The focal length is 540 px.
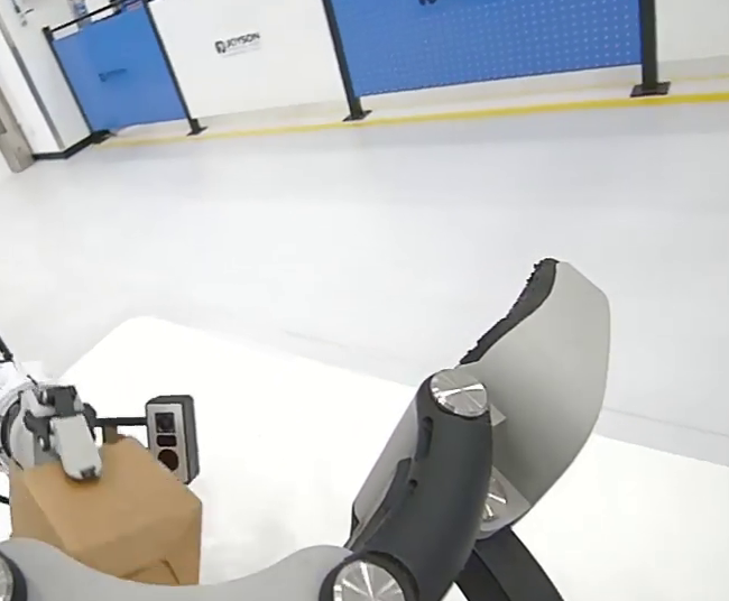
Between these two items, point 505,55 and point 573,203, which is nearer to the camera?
point 573,203

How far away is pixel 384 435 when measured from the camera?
2.042 feet

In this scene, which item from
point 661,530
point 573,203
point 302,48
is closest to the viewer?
point 661,530

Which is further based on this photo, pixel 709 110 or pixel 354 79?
pixel 354 79

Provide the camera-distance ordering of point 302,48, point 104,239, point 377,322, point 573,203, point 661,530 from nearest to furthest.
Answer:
1. point 661,530
2. point 377,322
3. point 573,203
4. point 104,239
5. point 302,48

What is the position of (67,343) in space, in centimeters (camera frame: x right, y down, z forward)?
(-122.3, 21.8, 204.0)

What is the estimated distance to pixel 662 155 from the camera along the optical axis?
2317 millimetres

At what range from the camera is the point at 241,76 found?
3.536 meters

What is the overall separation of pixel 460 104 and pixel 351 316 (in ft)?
5.904

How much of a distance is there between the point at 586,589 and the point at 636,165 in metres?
2.114

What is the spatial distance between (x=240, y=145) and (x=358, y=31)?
3.432ft

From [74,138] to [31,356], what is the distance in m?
2.870

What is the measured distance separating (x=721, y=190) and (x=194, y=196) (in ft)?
7.587

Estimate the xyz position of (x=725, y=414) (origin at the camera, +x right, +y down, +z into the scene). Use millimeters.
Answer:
(753, 244, 1424)

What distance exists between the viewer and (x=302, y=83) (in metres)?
3.424

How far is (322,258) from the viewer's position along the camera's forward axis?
2.206 m

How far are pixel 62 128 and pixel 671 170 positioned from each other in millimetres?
4094

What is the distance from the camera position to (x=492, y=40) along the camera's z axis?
2.903m

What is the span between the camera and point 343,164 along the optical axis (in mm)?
2874

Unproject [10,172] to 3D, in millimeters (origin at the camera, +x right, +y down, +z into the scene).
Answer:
(-3338, -1145, 4389)

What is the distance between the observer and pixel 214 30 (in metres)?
3.378

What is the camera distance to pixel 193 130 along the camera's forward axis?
398.0cm
